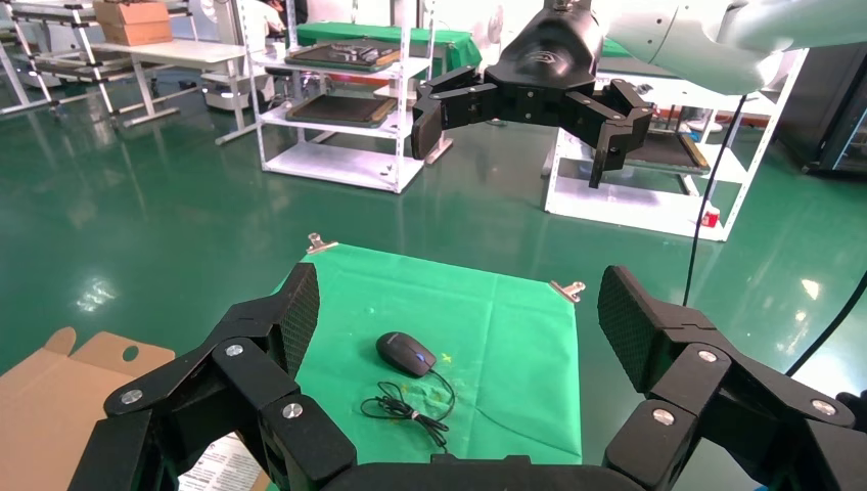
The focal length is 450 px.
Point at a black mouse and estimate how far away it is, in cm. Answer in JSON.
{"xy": [405, 353], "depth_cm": 69.8}
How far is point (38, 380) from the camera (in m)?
0.658
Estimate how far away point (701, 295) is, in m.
1.943
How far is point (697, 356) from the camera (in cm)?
10.4
